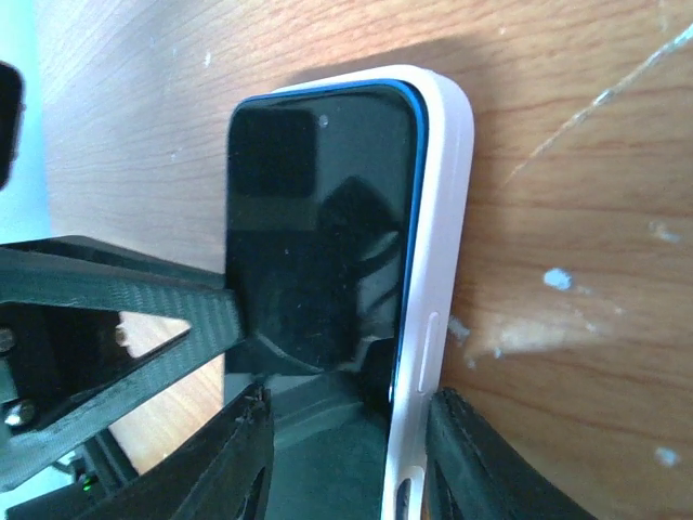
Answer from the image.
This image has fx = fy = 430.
### The surface at (630, 121) to the surface at (356, 321), how far?
roughly 6.4 centimeters

### Depth to the surface at (656, 130), please.
roughly 6.7 centimeters

### In this picture, how far from the camera is the surface at (22, 308)?
roughly 12.1 centimeters

### What distance separates the surface at (328, 194) from the surface at (468, 284)?
roughly 3.8 centimeters

### Depth of the surface at (403, 272) from the viewer?
roughly 8.6 centimeters

### Guess how far the surface at (630, 121) is from the lens.
roughly 6.9 centimeters

### So how far away from us is the surface at (468, 284) in this picture?
roughly 9.4 centimeters

### Tell me how far into the scene the surface at (356, 321) sits, measured from the camera.
roughly 9.6 centimeters

